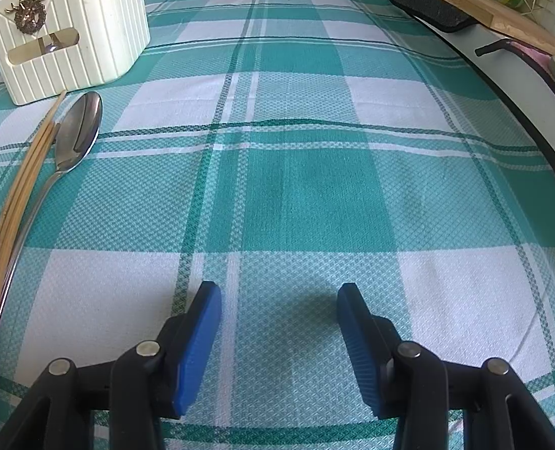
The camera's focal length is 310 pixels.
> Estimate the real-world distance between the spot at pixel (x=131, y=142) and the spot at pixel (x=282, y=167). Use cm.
10.4
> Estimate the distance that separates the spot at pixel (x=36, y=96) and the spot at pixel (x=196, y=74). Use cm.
18.2
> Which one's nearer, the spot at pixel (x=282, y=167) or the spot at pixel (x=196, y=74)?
spot at pixel (x=282, y=167)
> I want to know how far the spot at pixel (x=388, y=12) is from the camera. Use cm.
40.2
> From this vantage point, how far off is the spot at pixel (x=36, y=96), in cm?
23.0
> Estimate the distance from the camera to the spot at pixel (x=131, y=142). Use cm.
18.6
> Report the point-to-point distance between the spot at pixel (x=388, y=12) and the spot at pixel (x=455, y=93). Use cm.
27.9
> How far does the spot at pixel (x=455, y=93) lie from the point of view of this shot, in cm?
24.0
